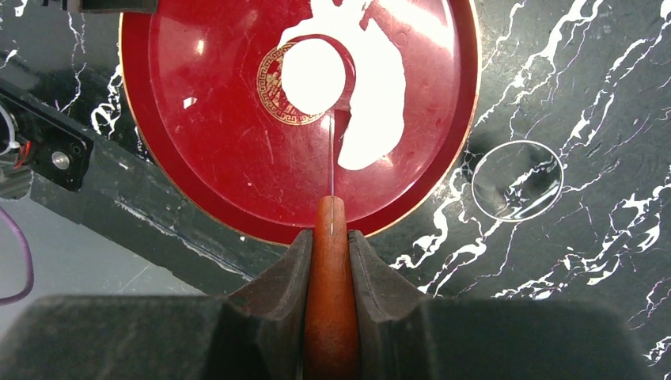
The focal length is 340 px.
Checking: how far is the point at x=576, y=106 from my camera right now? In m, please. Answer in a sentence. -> The point at x=576, y=106 lies at roughly 0.278 meters from the camera.
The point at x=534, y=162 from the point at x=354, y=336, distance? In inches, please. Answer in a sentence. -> The distance from the point at x=534, y=162 to the point at x=354, y=336 is 11.1 inches.
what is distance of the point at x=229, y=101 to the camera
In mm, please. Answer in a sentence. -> The point at x=229, y=101 appears at a camera distance of 317 millimeters.
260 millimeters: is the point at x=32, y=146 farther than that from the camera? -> yes
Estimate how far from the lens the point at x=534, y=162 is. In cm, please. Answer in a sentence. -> Looking through the camera, the point at x=534, y=162 is about 30.0 centimeters away.
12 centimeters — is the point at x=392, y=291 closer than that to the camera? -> yes
